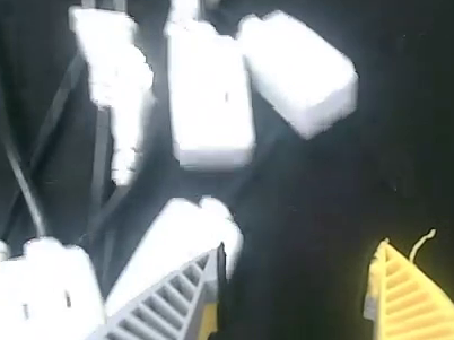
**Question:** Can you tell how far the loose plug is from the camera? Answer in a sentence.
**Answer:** The distance from the camera to the loose plug is 21.3 cm.

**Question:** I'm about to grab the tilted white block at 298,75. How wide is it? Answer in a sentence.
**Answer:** For the tilted white block at 298,75, the width is 3.7 cm.

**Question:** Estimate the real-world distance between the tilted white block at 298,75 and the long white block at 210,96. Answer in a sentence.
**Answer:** The Euclidean distance from the tilted white block at 298,75 to the long white block at 210,96 measures 3.8 cm.

